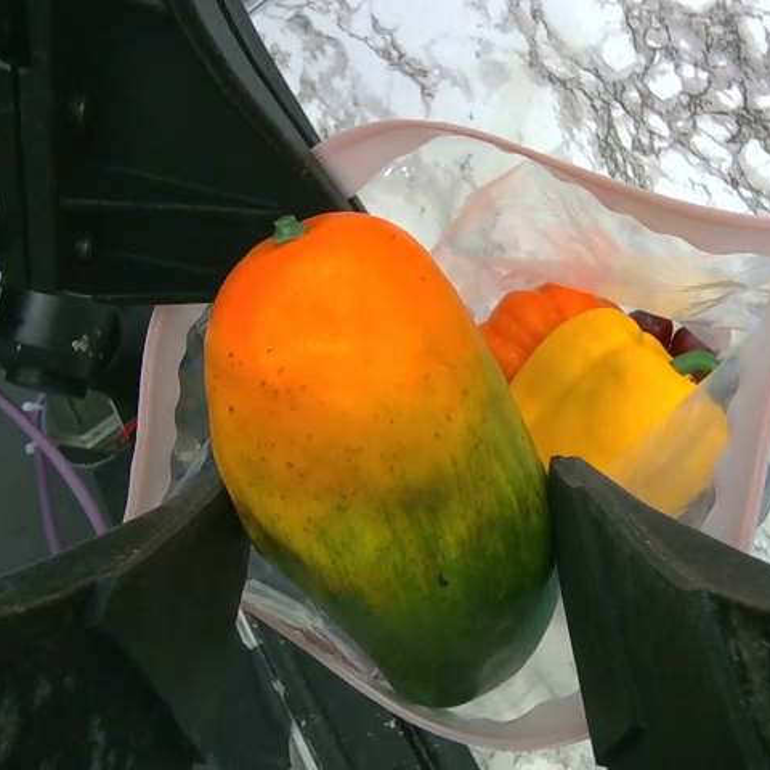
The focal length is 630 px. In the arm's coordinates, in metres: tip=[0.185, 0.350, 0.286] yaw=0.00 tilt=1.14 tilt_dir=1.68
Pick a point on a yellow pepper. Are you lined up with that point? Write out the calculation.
Yellow pepper: pixel (597, 392)
Going straight down, the gripper lands at: (411, 472)
Error right in the image ≈ 0.046 m
Error up in the image ≈ 0.032 m
Image right, in the arm's axes = (cos(yaw), sin(yaw)) = (cos(0.00), sin(0.00)) = (1.000, 0.000)
Image up, in the arm's axes = (-sin(yaw), cos(yaw)) = (0.000, 1.000)
Move = error right × image right + error up × image up = 0.046 × (1.000, 0.000) + 0.032 × (0.000, 1.000) = (0.046, 0.032) m
Goal = tip + move = (0.185, 0.350) + (0.046, 0.032) = (0.231, 0.382) m
Length of the move = √(0.046² + 0.032²) = 0.056 m
Lined up (within 0.02 m)? 0.056 ≥ 0.02, so no
